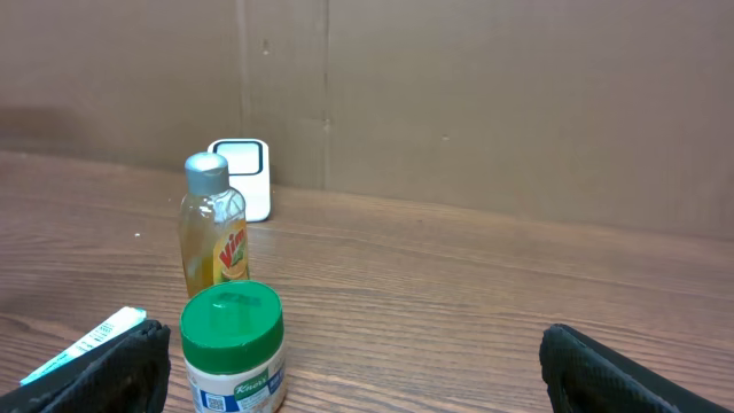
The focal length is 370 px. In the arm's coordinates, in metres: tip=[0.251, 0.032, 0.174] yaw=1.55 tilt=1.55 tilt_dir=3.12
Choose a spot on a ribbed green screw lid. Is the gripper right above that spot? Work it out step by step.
Ribbed green screw lid: pixel (233, 313)
Spot straight below the gripper: below the image
Offset right in the image ≈ -0.081 m
Offset up in the image ≈ 0.120 m
Image right, in the arm's axes = (cos(yaw), sin(yaw)) = (cos(1.55), sin(1.55)) = (0.021, 1.000)
Image up, in the arm's axes = (-sin(yaw), cos(yaw)) = (-1.000, 0.021)
Move = offset right * image right + offset up * image up = -0.081 * (0.021, 1.000) + 0.120 * (-1.000, 0.021) = (-0.122, -0.078) m
Target = tip + move = (0.251, 0.032) + (-0.122, -0.078) = (0.129, -0.046) m
Distance to move = sqrt((-0.122)^2 + (-0.078)^2) = 0.145 m
Lined up (within 0.02 m)? 0.145 >= 0.02, so no
